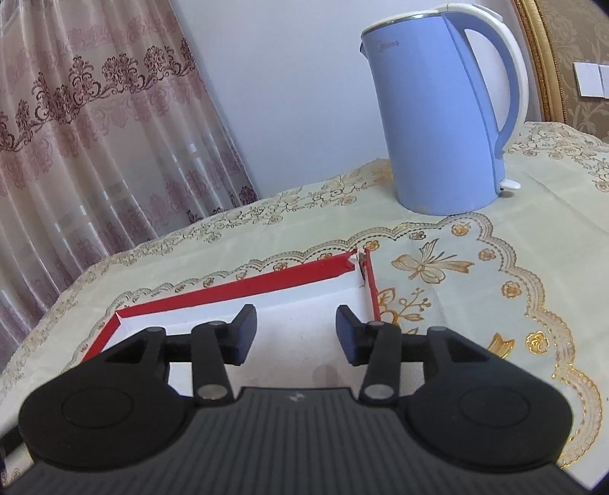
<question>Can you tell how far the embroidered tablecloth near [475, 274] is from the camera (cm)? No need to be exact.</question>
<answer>20 centimeters</answer>
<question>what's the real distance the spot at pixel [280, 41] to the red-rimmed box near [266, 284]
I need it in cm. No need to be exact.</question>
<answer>101 centimeters</answer>
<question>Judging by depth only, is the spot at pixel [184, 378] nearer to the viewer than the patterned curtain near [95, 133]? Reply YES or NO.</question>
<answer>YES</answer>
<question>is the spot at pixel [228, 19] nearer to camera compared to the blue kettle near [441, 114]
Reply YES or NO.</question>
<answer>NO</answer>
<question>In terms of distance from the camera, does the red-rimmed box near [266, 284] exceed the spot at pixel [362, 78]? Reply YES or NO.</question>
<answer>NO</answer>
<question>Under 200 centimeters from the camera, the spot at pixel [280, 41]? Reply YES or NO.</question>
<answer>YES</answer>
